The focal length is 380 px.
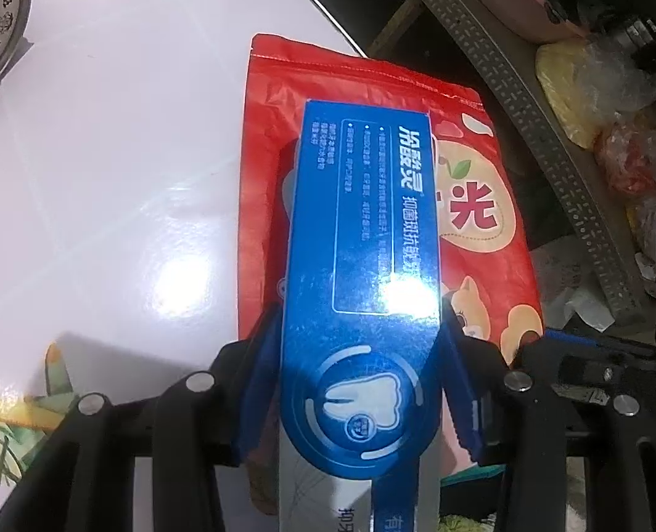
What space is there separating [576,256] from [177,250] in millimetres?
740

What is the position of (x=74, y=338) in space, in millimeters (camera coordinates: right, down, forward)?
(-85, 27, 105)

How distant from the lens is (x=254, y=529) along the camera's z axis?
11.3cm

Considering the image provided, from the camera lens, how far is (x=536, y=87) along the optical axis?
0.460 m

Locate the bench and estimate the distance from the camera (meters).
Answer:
[99, 172], 0.119 meters

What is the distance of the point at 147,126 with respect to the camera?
0.424 feet

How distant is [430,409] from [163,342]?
8.8cm

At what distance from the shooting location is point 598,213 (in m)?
0.455

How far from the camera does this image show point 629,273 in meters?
0.459

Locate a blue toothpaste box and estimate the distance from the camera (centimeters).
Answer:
[358, 221], 11.9 centimeters

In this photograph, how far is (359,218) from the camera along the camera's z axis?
119 millimetres

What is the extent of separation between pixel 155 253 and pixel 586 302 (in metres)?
0.662

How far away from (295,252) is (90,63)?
123mm

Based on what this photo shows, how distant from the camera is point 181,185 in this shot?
131mm

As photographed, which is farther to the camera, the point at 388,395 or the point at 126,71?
the point at 126,71

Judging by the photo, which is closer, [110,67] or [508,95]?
[110,67]

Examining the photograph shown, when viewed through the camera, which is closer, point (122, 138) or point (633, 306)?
point (122, 138)

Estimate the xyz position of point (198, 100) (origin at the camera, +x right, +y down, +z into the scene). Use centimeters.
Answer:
(-5.5, -6.7, 14.0)

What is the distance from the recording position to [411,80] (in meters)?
0.186
